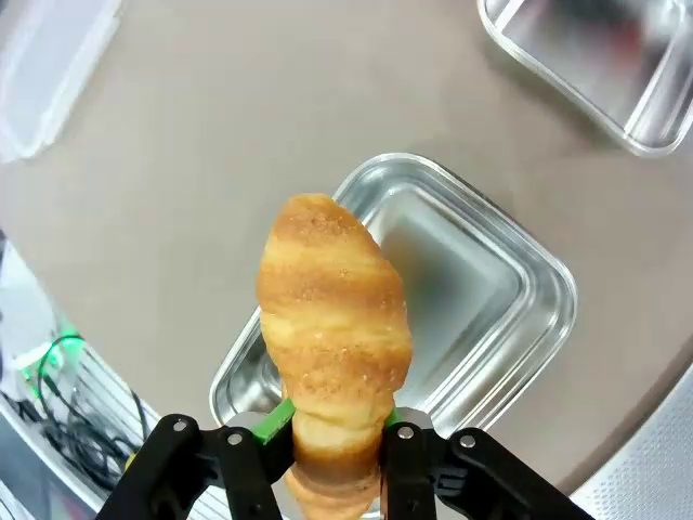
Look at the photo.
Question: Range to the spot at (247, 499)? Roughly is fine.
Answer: 7 centimeters.

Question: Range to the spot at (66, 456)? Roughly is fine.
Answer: 49 centimeters.

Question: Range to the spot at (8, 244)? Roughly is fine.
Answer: 47 centimeters.

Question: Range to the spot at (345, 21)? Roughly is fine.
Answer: 21 centimeters.

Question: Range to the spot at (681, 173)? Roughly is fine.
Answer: 18 centimeters.

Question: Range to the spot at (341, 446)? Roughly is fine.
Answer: 10 centimeters.

